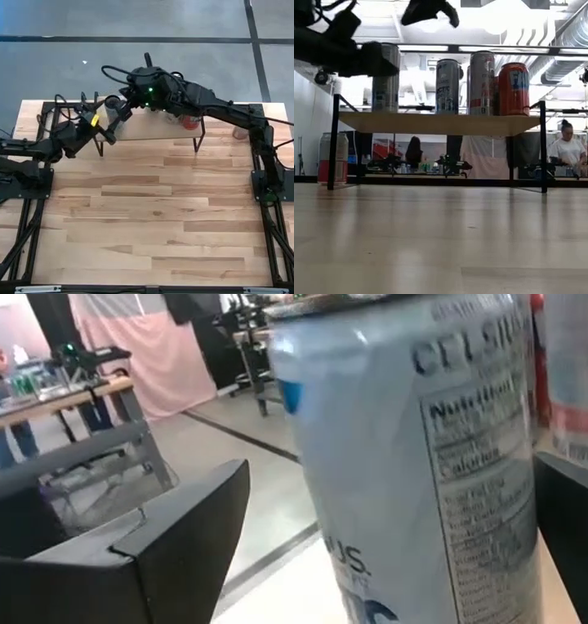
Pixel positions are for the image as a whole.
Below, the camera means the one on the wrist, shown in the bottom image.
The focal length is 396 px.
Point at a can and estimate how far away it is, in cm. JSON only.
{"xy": [421, 429], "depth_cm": 7.2}
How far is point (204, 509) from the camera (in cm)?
8.0
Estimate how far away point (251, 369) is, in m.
3.763
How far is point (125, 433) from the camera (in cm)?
261.5
